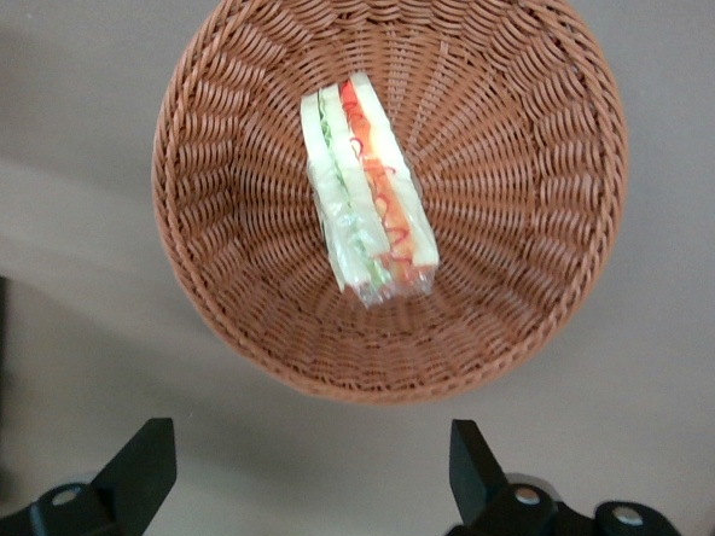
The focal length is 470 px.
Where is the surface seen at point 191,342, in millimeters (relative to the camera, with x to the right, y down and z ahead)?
(-139, 62, 389)

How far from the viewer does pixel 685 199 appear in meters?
0.34

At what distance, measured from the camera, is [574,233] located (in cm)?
31.1

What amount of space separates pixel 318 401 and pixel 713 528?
0.37m

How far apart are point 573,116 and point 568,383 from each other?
8.44 inches

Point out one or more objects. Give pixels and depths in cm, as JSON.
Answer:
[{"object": "sandwich", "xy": [366, 192], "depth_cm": 24.9}]

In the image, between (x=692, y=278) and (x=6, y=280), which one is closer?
(x=692, y=278)

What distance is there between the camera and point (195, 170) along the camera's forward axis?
1.016 feet

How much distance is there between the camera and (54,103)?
0.34 metres

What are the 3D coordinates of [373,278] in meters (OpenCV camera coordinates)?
(0.008, 0.005, 0.227)

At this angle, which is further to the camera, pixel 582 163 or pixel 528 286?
pixel 528 286

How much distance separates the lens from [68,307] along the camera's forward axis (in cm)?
38.5

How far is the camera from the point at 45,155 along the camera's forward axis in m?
0.35

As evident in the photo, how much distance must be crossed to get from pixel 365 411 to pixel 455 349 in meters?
0.11

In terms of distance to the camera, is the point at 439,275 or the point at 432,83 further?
the point at 439,275

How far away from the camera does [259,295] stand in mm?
349

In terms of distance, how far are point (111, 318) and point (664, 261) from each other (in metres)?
0.44

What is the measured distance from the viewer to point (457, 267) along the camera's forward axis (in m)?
0.35
